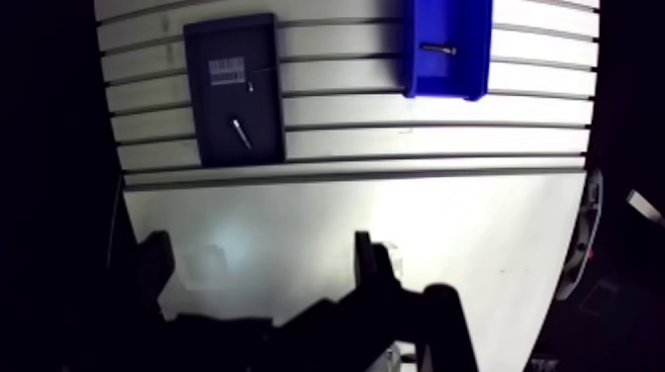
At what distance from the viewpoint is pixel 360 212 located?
0.59m

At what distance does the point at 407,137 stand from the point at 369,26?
170mm

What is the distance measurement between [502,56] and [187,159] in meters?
0.50

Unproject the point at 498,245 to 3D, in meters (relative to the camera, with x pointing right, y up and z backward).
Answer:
(0.295, -0.086, -0.611)

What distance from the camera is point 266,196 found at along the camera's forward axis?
572 mm

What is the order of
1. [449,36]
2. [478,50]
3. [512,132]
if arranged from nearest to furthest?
[478,50] → [449,36] → [512,132]

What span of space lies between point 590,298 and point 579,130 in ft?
6.56

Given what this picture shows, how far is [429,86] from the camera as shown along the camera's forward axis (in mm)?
488

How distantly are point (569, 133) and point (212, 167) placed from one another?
0.57 metres

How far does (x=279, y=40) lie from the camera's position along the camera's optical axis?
1.592 feet

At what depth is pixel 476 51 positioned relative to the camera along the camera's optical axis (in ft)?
1.45

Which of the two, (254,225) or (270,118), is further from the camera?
(254,225)

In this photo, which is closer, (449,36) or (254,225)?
(449,36)

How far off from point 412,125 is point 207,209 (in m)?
0.34

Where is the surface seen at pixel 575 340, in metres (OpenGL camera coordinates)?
(1.699, -0.995, -2.066)

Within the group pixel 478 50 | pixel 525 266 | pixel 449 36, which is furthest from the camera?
pixel 525 266

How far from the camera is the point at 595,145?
149.7 cm

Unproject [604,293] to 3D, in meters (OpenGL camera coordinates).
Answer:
(1.764, -0.622, -1.900)

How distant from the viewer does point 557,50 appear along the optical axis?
47.8 cm

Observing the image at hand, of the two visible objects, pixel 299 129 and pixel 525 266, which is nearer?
pixel 299 129

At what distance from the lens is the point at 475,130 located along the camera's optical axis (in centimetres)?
53.7

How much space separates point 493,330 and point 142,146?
2.455ft

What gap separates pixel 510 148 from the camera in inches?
21.57
